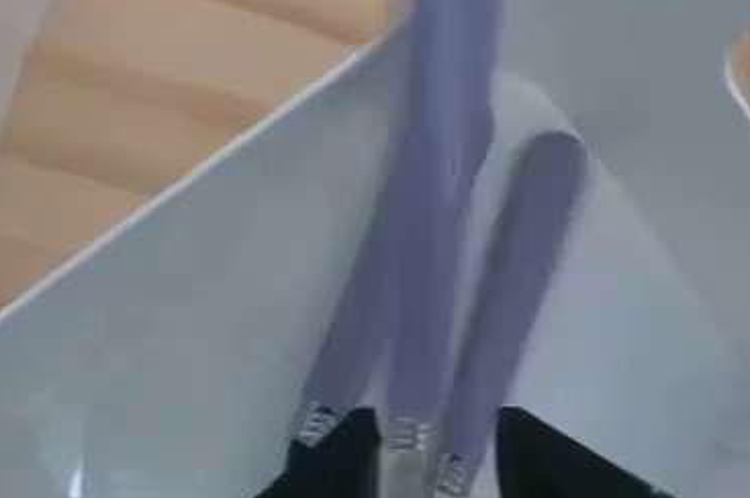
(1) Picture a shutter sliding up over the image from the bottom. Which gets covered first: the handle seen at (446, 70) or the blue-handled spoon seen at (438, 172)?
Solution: The blue-handled spoon
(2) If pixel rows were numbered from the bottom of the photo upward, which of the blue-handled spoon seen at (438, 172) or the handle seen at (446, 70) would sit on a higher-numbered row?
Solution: The handle
